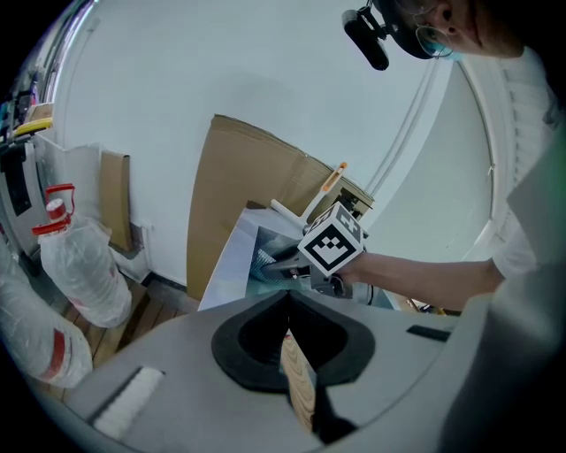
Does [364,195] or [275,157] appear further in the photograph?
[364,195]

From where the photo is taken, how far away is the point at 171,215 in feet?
1.52

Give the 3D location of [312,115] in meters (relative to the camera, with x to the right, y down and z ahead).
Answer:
(0.085, -0.332, 0.333)

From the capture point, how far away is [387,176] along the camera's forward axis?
1.382 feet

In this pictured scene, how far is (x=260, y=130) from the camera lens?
1.117ft

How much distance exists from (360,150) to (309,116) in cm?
20.8

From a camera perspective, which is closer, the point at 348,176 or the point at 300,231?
the point at 300,231

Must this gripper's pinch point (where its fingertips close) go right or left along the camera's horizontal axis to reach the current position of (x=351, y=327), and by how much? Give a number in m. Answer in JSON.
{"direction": "right", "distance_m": 0.025}

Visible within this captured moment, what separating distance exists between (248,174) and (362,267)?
0.39 m

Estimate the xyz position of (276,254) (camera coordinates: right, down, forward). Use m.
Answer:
(-0.018, 0.065, 0.288)

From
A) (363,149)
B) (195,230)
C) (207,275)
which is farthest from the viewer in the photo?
(207,275)

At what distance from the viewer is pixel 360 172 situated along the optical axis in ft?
1.43

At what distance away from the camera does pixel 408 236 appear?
619 millimetres

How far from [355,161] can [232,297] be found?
0.52m

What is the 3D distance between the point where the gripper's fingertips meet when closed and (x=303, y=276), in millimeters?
124

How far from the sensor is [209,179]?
1.298ft

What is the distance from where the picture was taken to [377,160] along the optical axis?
0.41 metres

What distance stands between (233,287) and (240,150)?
0.37m

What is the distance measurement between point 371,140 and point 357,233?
0.42 meters

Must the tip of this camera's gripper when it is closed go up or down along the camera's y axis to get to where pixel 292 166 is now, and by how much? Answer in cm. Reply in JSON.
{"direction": "up", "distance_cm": 23.4}

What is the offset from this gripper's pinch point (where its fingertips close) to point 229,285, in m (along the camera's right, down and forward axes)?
(-0.081, 0.027, 0.052)

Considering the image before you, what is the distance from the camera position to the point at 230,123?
12.65 inches

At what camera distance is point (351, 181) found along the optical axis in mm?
422

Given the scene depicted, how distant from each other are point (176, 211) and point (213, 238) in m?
0.19

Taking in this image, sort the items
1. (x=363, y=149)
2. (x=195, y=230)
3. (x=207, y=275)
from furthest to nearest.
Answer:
(x=207, y=275)
(x=195, y=230)
(x=363, y=149)

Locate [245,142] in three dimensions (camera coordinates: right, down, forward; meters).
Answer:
(-0.116, -0.245, 0.353)

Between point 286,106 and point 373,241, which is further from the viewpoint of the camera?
point 373,241
